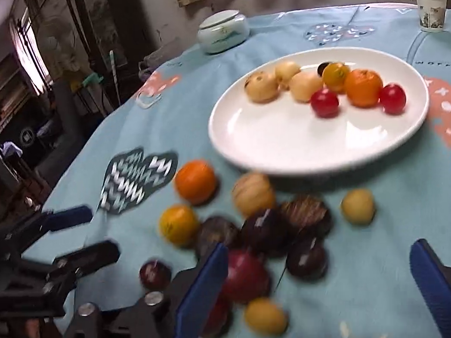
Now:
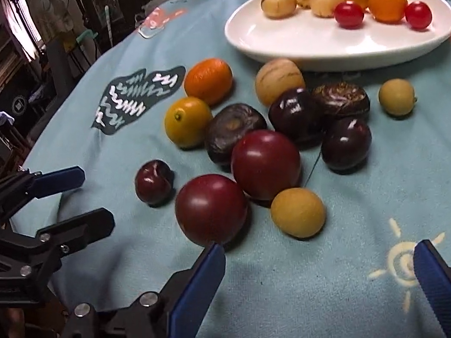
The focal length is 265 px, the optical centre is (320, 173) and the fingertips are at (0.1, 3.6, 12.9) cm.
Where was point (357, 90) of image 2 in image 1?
[319, 206]
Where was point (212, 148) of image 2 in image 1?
[199, 254]
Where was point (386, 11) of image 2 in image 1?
[361, 96]
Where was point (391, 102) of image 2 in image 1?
[351, 214]
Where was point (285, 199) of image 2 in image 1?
[255, 309]
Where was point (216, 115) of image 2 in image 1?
[201, 224]
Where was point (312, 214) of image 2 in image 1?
[276, 323]
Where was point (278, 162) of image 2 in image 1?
[248, 281]
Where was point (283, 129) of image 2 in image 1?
[254, 246]
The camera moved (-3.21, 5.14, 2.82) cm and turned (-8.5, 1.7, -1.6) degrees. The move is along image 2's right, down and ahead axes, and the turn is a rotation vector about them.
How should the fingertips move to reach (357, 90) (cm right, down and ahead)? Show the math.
Same point in image 1: (319, 206)
Lens distortion: small
Corrected for the turn = (319, 206) rotated by (8.5, -1.7, 1.6) degrees = (311, 166)
Disparity in y = 166 - 90 = 76 px
Pixels from centre = 166 - 173 = -7 px
Depth = (focal length * move down - pixels from centre * move ahead) / disparity = (265 * 5.14 - (-7) * 2.82) / 76 = (1362.1 - (-19.74)) / 76 = 1381.84 / 76 = 18.2 cm
Right of the camera ~ 2.6 cm
Down from the camera ~ -6.0 cm
Offset = (right, down, depth) - fingertips = (2.6, -6.0, 18.2) - (0.1, 3.6, 12.9) = (2.5, -9.6, 5.3) cm
Between the fingers? no
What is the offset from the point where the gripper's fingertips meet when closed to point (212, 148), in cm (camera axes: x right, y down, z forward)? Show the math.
Same point in image 1: (199, 254)
Lens distortion: too large to triangulate
Estimated depth ~ 16.3 cm
Right of the camera ~ -7.1 cm
Down from the camera ~ -1.7 cm
Offset = (right, down, depth) - fingertips = (-7.1, -1.7, 16.3) - (0.1, 3.6, 12.9) = (-7.2, -5.3, 3.4) cm
Between the fingers? no
